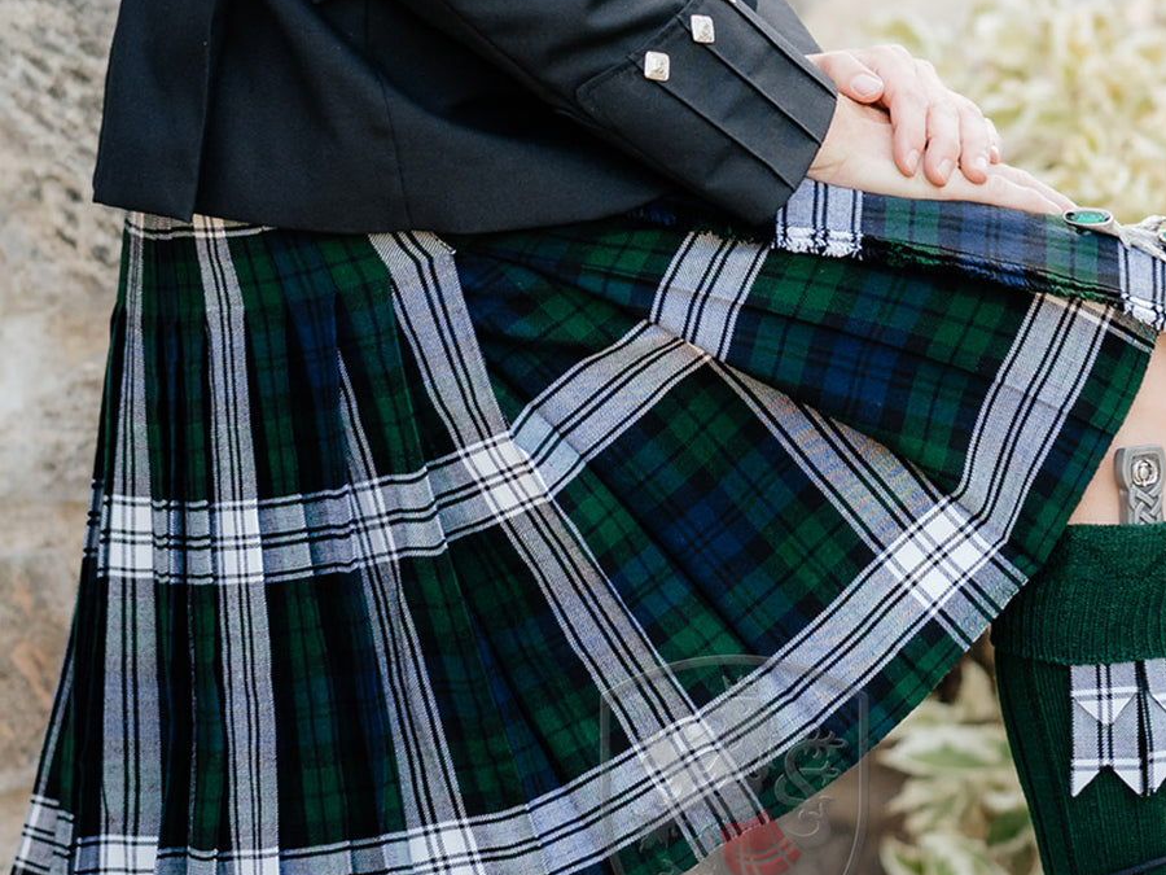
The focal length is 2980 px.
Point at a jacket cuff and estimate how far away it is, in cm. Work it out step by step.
Pixel: (717, 105)
Edge pixels: (617, 64), (816, 149)
Span in pixels = √((816 - 617)² + (149 - 64)²) = 216 px
True span ≈ 12.2 cm
Depth = focal length · true span / span in pixels = 2980 · 12.2 / 216 = 168.3 cm
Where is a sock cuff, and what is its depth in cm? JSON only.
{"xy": [1116, 595], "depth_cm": 168.3}
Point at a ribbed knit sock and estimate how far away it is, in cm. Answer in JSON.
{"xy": [1121, 809], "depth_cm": 169.3}
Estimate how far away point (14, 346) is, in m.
2.216
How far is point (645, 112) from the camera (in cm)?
164.4
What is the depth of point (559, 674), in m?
1.731
